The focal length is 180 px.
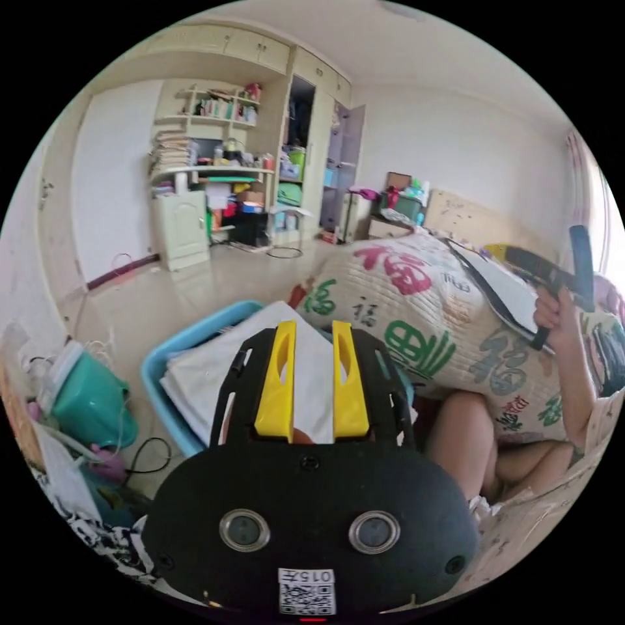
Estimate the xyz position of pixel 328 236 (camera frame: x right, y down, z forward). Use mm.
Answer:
(196, -1186, 2486)

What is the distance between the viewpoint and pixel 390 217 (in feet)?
5.600

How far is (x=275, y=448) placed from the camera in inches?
1.95

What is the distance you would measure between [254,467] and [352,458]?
3.0 cm

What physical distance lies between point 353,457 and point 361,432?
14mm

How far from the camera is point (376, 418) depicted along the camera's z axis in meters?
0.064

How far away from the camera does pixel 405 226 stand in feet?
5.442

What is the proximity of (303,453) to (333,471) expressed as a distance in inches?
0.43

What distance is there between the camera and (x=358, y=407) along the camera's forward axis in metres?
0.068

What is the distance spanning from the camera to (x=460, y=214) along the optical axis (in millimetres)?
1612

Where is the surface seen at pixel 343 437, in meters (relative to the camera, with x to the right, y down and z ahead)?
(0.011, 0.045, 0.060)

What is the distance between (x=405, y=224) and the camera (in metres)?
1.649

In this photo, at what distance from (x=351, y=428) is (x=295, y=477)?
1.12 inches

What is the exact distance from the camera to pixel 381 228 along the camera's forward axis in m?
1.842

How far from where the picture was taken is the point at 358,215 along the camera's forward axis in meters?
2.050

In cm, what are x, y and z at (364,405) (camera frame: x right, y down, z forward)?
(2.1, 3.6, 6.9)
